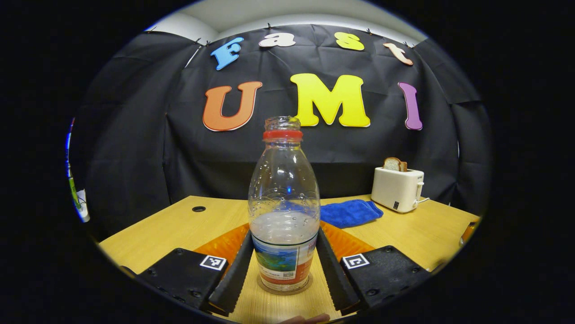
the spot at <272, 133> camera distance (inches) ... 4
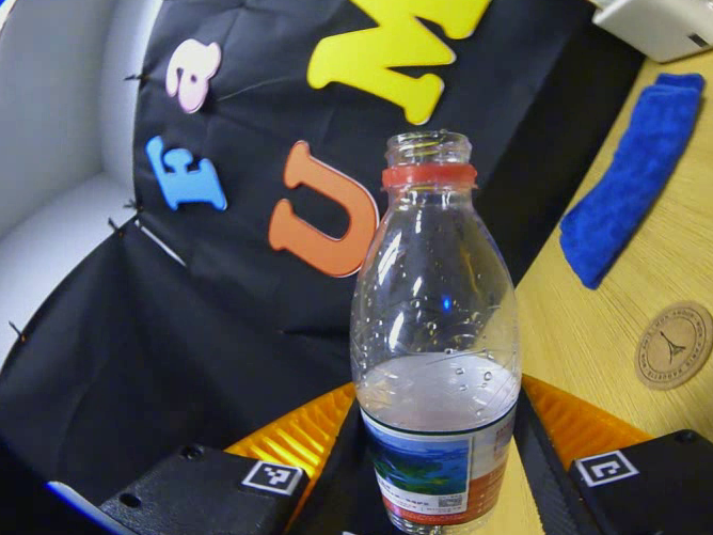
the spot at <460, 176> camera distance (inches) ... 4
